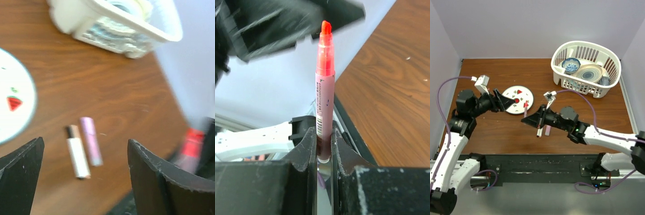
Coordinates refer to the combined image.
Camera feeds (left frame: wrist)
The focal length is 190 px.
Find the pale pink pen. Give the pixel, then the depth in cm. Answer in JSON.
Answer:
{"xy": [91, 147], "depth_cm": 44.8}

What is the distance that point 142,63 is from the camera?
2.407ft

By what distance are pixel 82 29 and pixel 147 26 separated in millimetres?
167

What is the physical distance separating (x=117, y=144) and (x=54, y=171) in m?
0.20

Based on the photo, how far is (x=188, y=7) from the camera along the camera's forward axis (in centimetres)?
74.7

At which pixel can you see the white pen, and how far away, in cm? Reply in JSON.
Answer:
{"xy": [78, 158], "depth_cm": 42.1}

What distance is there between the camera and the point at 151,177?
89 mm

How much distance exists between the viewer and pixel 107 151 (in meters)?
0.49

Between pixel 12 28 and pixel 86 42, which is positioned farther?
pixel 86 42

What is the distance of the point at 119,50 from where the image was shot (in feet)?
2.02

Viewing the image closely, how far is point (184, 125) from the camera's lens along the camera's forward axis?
789 millimetres

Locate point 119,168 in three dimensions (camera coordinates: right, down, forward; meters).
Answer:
(0.030, 0.159, 0.498)

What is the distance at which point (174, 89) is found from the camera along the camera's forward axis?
2.763ft

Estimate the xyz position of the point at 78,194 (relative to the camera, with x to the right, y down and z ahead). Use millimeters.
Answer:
(-61, 187, 403)

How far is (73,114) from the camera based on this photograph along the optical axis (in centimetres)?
46.0

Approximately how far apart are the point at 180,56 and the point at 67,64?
0.52 meters

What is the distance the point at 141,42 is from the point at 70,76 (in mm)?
260

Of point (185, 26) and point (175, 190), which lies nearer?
point (175, 190)

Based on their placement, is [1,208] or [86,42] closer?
[1,208]
